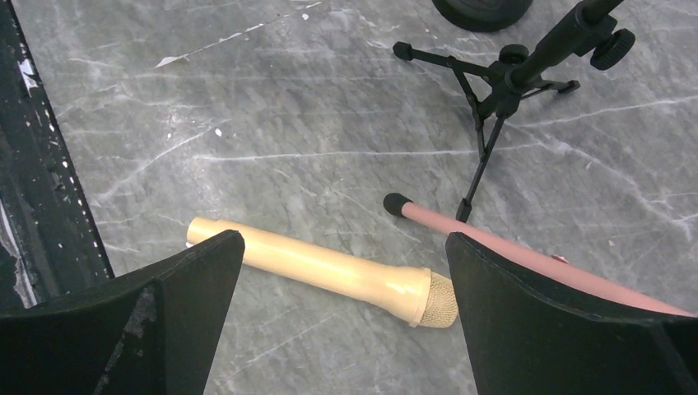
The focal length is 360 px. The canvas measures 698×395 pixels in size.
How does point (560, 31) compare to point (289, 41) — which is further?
point (289, 41)

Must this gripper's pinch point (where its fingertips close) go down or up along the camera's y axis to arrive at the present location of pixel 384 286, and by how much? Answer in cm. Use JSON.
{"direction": "down", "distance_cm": 5.5}

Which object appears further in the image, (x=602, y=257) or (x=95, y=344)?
(x=602, y=257)

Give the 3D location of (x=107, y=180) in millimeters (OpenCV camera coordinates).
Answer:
(-229, -14, 327)

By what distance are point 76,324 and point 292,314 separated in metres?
0.270

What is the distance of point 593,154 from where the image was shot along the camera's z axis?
347 millimetres

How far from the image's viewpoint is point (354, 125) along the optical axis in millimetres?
341

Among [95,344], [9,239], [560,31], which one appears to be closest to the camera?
[95,344]

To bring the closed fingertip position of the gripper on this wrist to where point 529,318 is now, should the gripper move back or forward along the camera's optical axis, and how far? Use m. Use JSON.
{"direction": "back", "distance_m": 0.070}

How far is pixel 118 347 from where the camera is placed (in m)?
0.074

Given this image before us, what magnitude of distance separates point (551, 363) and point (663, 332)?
0.030m

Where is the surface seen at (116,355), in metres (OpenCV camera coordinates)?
(-0.050, 0.033, 0.073)

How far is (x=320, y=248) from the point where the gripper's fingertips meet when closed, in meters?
0.160

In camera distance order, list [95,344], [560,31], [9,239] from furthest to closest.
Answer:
[9,239] > [560,31] > [95,344]

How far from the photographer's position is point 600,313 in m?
0.066

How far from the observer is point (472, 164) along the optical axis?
0.342 m

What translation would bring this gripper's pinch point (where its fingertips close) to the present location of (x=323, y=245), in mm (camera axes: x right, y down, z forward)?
(-23, 27, 179)

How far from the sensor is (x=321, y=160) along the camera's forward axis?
0.336 metres

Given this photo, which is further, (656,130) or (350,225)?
(656,130)

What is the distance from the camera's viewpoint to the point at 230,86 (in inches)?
13.42

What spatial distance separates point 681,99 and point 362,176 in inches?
13.14

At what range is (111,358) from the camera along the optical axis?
2.83 inches

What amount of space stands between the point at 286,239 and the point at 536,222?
0.764 ft

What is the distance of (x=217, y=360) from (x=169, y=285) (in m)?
0.261

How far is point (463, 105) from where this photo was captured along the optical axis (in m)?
0.348

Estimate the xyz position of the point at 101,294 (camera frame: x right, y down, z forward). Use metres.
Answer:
(-0.058, 0.023, 0.081)

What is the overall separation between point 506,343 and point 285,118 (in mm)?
292
